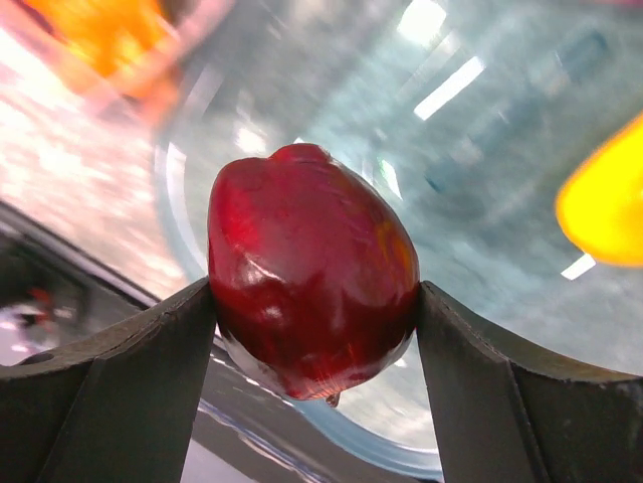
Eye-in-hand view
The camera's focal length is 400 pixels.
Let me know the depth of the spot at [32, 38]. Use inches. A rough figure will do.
I'd estimate 14 inches.
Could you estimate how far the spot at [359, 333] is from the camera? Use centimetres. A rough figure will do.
11 centimetres.
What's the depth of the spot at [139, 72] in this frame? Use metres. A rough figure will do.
Somewhere near 0.27 metres.
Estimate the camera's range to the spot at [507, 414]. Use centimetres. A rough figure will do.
7 centimetres from the camera.
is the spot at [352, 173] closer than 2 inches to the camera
No
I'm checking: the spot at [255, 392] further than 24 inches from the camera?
No
